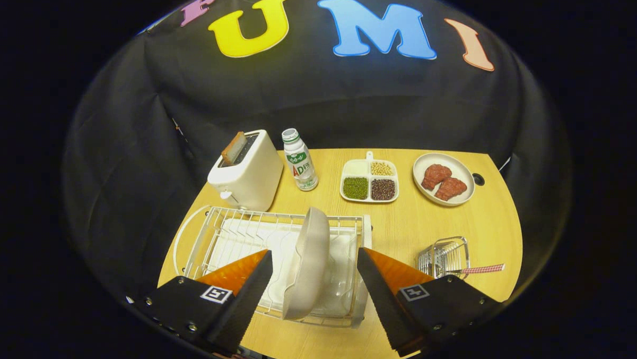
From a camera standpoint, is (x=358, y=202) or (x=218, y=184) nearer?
(x=218, y=184)

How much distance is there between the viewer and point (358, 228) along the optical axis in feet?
1.193

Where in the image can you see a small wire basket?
(443, 256)

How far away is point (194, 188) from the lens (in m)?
0.836

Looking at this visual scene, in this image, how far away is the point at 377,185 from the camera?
1.480ft

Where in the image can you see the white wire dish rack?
[223, 232]

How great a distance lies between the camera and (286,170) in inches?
22.94

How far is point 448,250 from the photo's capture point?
0.832ft

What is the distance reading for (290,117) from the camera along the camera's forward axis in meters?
0.593

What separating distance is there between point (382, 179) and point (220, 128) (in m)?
0.684

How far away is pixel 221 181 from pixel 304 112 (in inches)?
15.43

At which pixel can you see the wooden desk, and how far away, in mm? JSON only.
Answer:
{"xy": [424, 224], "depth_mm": 350}

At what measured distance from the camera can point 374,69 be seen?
0.418 m

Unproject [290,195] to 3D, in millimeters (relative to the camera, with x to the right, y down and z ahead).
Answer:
(-79, 53, 492)

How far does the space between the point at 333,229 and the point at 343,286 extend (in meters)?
0.152

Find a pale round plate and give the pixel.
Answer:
[307,264]

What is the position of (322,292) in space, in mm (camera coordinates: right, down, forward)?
(7, 255, 274)

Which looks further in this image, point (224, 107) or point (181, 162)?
point (181, 162)

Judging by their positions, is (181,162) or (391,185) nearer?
(391,185)

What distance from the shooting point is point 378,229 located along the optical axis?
372 millimetres

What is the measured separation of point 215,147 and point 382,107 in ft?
2.521
